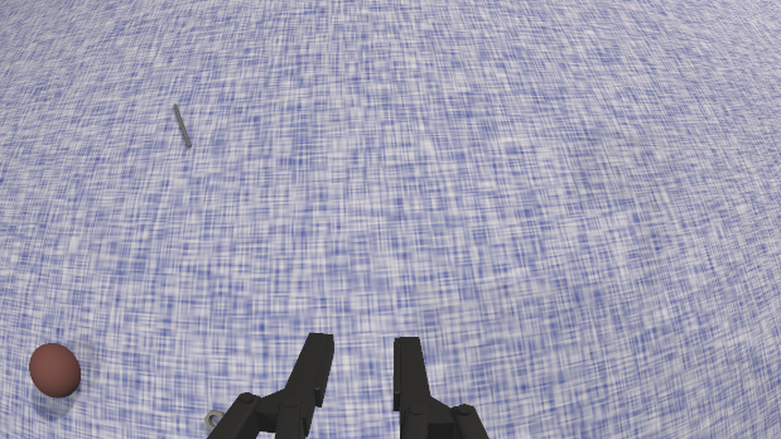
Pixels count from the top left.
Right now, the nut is 142 mm from the gripper tips.
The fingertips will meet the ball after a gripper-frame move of 207 mm left, 63 mm down and 12 mm forward.
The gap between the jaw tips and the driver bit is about 258 mm.
